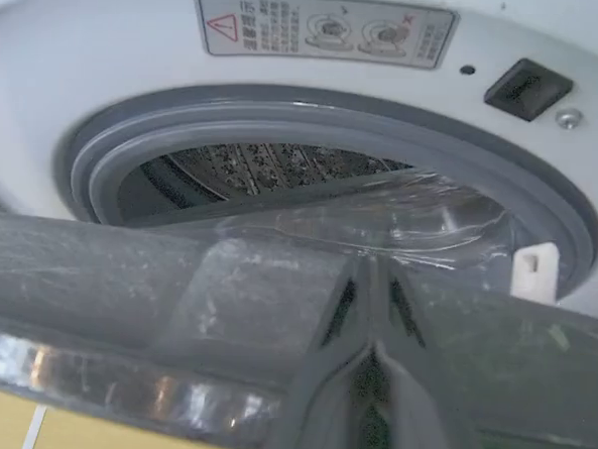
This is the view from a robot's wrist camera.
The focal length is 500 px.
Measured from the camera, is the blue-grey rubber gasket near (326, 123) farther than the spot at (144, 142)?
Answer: no
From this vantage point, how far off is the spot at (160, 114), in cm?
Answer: about 22.4cm
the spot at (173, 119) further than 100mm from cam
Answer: yes
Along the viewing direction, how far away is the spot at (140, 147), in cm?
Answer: about 24.4cm
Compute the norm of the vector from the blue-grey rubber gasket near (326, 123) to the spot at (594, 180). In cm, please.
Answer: about 12.2cm
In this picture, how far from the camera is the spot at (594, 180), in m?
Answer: about 0.208m
